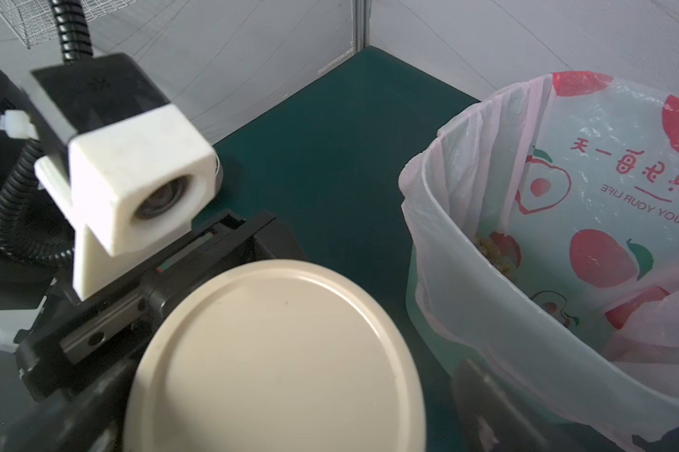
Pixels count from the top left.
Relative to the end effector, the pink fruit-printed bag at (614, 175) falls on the right.
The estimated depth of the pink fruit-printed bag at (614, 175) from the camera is twenty-eight centimetres.
